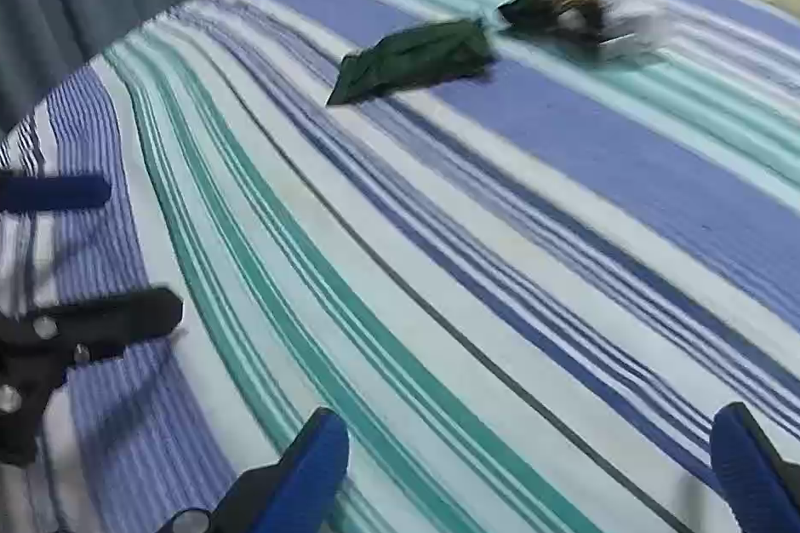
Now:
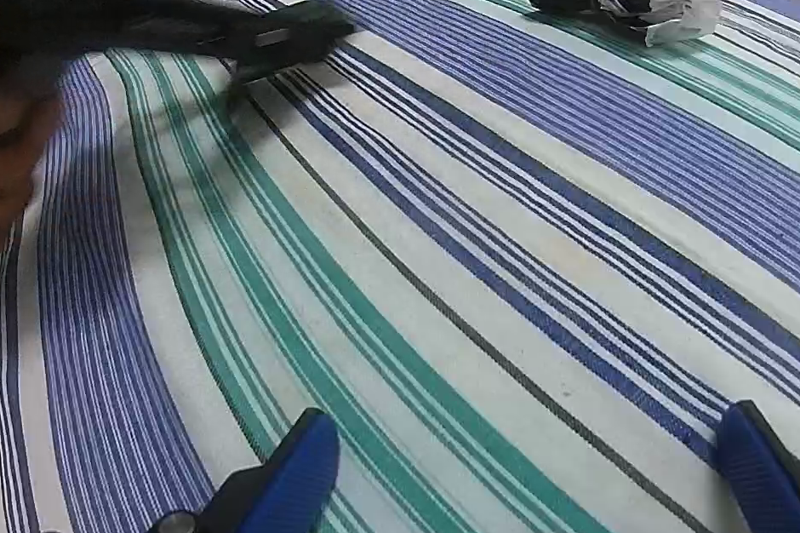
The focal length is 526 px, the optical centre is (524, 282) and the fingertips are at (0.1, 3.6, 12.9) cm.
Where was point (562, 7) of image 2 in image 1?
[530, 23]
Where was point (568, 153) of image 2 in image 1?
[534, 165]
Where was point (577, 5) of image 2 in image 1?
[544, 22]
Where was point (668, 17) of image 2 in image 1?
[623, 33]
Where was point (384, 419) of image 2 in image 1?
[388, 418]
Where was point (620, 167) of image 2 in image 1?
[581, 178]
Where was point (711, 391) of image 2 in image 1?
[671, 390]
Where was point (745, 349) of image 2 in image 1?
[700, 350]
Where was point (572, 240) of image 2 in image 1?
[536, 244]
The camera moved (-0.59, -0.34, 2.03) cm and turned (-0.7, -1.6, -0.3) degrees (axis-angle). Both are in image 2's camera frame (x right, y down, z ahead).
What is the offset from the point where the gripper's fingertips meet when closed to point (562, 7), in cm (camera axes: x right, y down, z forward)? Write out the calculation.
Same point in image 1: (530, 23)
Lens distortion: too large to triangulate
Estimated depth ≈ 24.1 cm
Right of the camera ≈ 1.9 cm
Down from the camera ≈ -14.0 cm
From the fingertips = (right, down, depth) − fingertips = (1.9, -14.0, 24.1) − (0.1, 3.6, 12.9) = (1.8, -17.6, 11.2) cm
Between the fingers? no
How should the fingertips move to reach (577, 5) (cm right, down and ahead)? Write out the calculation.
Same point in image 1: (544, 22)
Lens distortion: too large to triangulate
Estimated depth ≈ 23.7 cm
Right of the camera ≈ 2.7 cm
Down from the camera ≈ -13.9 cm
From the fingertips = (right, down, depth) − fingertips = (2.7, -13.9, 23.7) − (0.1, 3.6, 12.9) = (2.6, -17.5, 10.8) cm
Between the fingers? no
